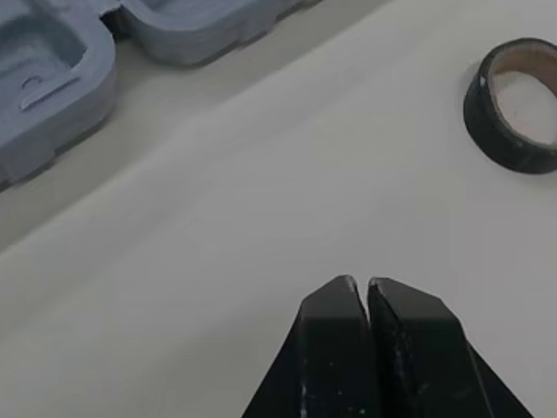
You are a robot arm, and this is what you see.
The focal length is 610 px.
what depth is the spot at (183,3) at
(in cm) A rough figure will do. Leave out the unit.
19

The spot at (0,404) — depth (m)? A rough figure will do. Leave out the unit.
0.14

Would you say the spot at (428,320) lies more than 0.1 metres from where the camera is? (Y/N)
N.

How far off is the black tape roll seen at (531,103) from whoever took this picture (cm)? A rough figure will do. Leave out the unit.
20

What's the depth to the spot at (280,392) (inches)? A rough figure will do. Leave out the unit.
3

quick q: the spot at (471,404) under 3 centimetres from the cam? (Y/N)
N.

